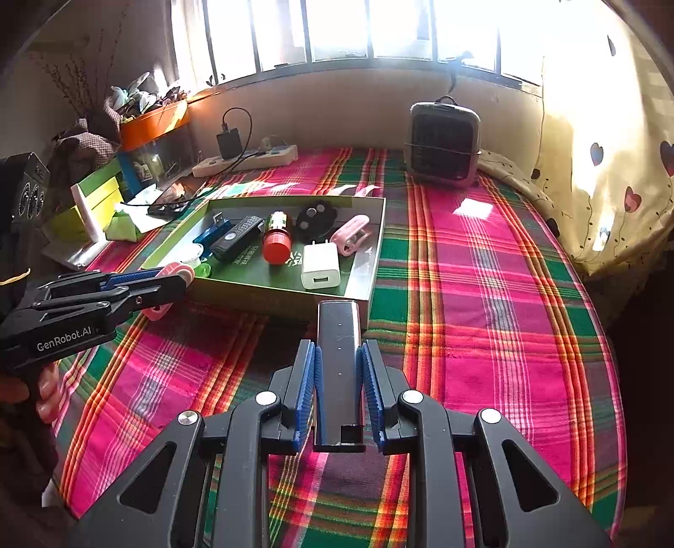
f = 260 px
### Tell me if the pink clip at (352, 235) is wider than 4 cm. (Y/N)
N.

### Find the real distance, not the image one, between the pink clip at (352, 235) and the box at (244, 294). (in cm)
11.4

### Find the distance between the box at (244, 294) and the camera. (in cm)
19.9

